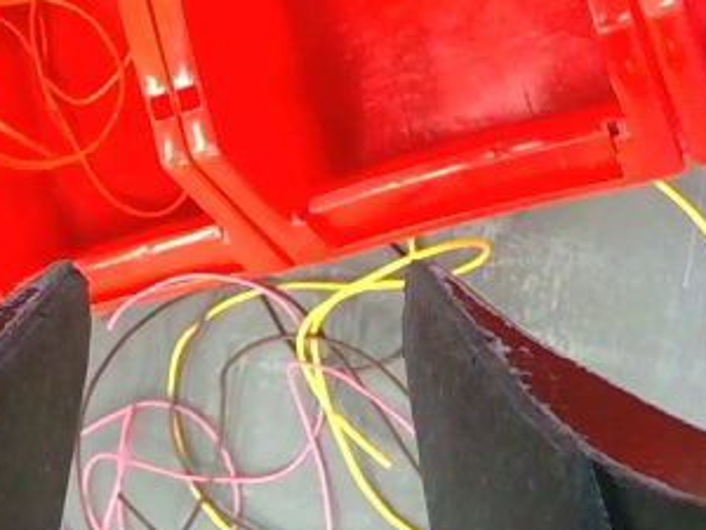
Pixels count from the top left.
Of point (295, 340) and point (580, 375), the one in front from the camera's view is point (580, 375).
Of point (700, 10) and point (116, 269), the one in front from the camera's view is point (700, 10).
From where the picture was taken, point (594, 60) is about 285mm away.
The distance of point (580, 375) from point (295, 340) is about 244mm.
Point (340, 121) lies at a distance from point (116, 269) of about 92mm.
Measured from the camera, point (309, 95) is 307mm away.
